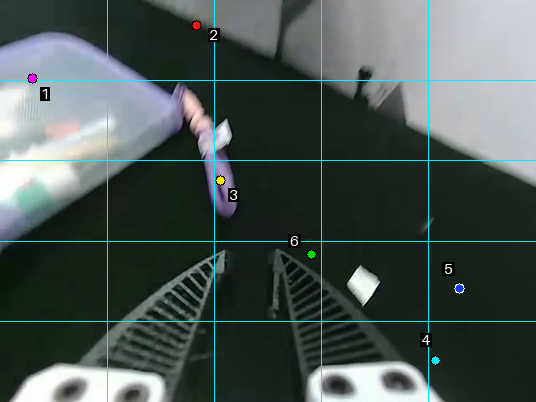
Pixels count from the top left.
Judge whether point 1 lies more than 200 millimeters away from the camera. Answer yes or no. Yes.
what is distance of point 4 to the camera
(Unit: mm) Close to 280 millimeters.
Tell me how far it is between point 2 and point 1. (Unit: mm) That's roughly 199 millimeters.
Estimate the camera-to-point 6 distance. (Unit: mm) I'd estimate 298 millimeters.
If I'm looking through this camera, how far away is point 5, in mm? It's 331 millimeters away.
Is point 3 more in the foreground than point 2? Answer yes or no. Yes.
